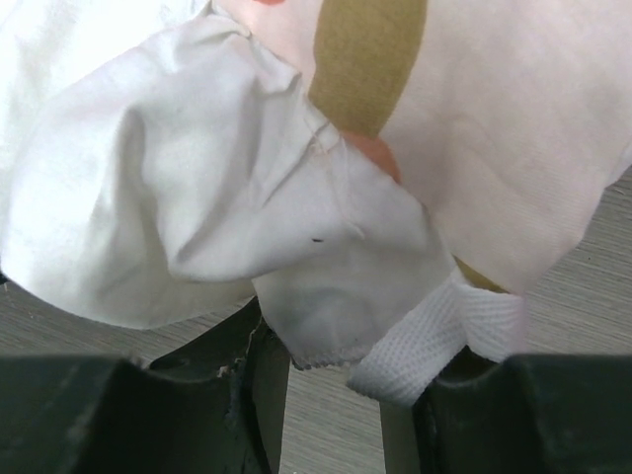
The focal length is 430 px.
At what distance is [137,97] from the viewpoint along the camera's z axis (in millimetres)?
72

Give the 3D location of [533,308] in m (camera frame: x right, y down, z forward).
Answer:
(0.124, 0.041, 0.235)

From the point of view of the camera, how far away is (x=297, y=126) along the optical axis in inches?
2.79

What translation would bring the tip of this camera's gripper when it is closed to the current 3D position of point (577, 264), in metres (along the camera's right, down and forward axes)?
(0.142, -0.002, 0.082)

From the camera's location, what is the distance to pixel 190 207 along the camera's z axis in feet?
0.24

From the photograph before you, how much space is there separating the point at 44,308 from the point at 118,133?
11.07 inches

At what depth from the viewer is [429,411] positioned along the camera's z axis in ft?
0.21

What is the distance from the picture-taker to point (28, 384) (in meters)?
0.03

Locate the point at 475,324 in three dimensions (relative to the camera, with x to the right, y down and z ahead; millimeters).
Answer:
(26, 14, 67)

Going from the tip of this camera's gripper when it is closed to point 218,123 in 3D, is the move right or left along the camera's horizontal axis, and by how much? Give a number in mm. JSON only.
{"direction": "left", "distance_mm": 22}

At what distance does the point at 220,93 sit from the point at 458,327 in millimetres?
55

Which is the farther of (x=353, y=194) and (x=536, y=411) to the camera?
(x=353, y=194)

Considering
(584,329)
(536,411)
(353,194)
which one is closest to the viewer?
(536,411)

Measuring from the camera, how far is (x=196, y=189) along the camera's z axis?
2.80 inches

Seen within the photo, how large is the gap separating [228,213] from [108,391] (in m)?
0.04

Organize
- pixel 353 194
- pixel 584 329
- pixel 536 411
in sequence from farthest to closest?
pixel 584 329
pixel 353 194
pixel 536 411

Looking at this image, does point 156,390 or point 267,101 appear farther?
point 267,101

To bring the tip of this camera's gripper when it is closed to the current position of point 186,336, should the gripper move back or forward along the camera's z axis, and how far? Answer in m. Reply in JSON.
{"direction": "forward", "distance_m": 0.128}

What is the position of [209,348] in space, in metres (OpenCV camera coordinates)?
(-0.021, 0.022, 0.085)

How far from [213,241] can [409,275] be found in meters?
0.03

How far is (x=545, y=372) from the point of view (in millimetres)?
35

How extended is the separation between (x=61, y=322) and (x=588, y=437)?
0.33 metres

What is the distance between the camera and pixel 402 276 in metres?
0.07

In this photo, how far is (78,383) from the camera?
3.6 cm

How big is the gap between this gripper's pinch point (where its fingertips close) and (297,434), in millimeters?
149

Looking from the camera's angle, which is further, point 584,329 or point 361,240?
point 584,329

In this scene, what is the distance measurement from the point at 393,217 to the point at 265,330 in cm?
4.4
